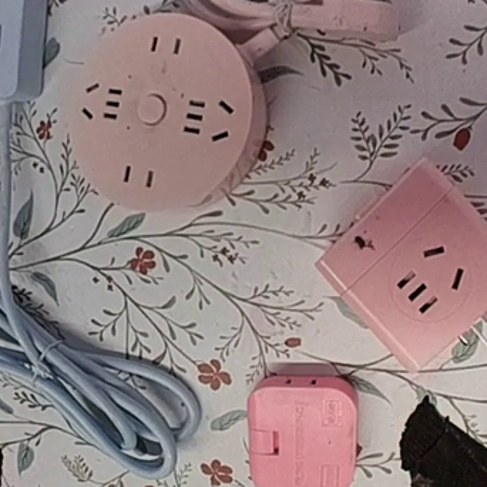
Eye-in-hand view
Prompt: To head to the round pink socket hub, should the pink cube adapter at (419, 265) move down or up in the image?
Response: up

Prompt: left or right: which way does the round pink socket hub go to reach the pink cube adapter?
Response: right

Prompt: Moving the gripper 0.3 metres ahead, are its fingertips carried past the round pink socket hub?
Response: yes

